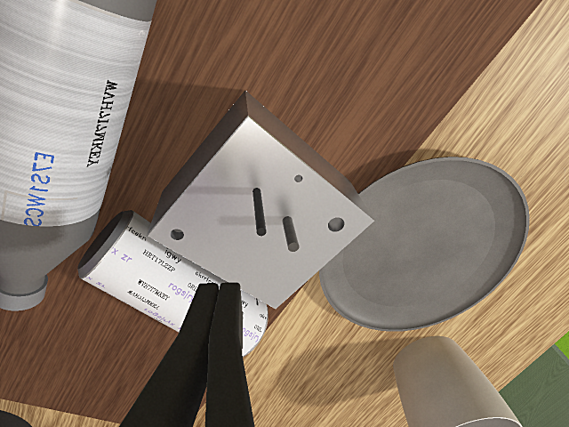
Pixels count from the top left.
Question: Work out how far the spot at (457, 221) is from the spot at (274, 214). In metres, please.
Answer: around 0.169 metres

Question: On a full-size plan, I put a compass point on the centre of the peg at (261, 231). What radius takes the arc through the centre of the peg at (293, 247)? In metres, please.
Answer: around 0.027 metres

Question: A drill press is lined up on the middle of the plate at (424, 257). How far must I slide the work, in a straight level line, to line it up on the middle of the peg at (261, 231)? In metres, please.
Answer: around 0.163 metres

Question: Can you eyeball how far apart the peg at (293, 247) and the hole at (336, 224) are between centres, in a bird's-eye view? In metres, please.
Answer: around 0.030 metres

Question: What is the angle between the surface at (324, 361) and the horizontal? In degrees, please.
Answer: around 0°

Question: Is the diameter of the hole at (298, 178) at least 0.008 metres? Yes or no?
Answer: no

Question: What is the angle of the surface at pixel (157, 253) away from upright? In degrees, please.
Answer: around 28°

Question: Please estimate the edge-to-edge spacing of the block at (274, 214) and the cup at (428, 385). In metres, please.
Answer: around 0.180 metres

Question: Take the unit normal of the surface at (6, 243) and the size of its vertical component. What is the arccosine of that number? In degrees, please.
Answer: around 5°

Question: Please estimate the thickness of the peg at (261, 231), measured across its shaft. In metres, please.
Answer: around 0.005 metres

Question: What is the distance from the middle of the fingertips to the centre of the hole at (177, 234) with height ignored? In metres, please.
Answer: around 0.029 metres

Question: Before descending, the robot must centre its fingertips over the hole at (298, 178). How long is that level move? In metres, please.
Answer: around 0.049 metres

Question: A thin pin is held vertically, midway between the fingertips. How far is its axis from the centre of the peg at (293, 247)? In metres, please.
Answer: around 0.036 metres

